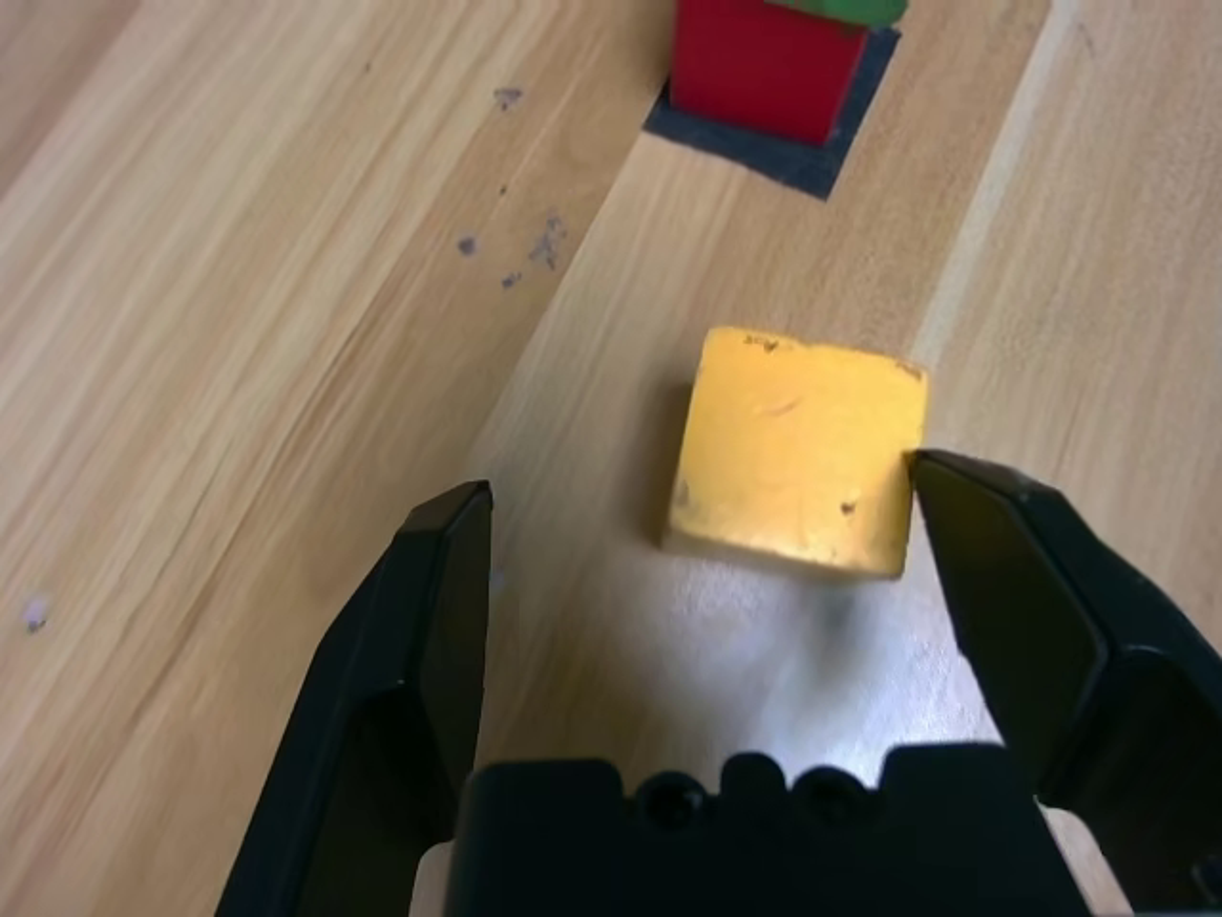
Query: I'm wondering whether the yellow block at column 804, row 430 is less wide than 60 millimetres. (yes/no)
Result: yes
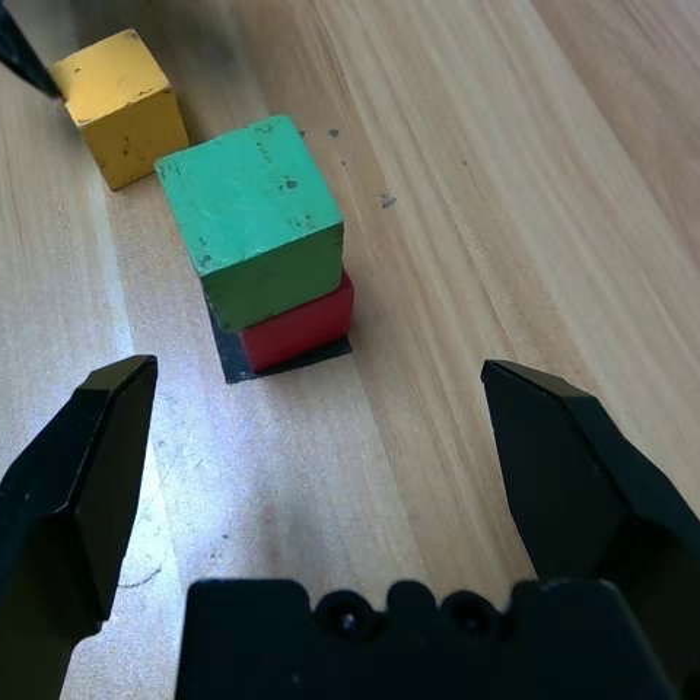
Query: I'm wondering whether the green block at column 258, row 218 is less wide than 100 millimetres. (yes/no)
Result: yes
